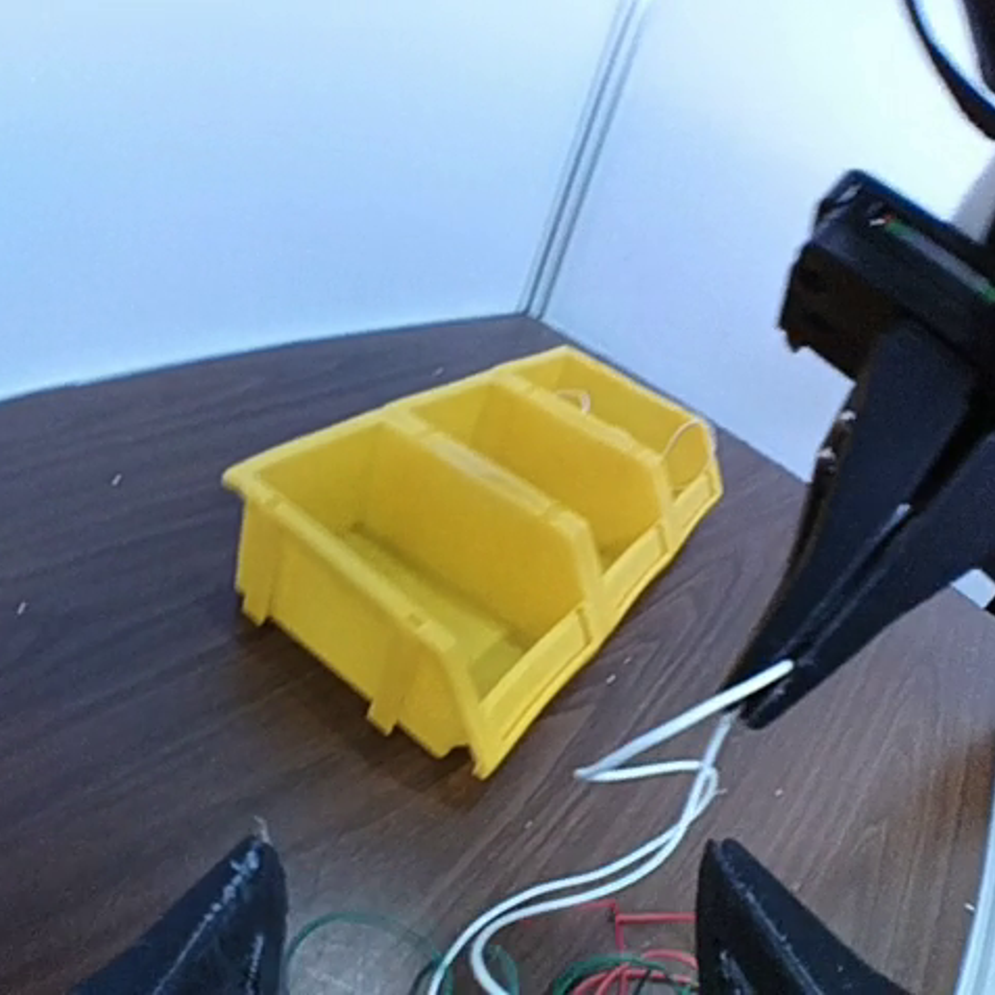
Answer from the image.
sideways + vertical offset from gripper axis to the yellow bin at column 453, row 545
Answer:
Go 0.8 inches left and 3.7 inches down.
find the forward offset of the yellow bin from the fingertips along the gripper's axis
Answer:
11.6 inches.
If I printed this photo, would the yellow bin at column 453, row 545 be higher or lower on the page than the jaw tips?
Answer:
In the photo, the yellow bin at column 453, row 545 appears higher than the jaw tips.
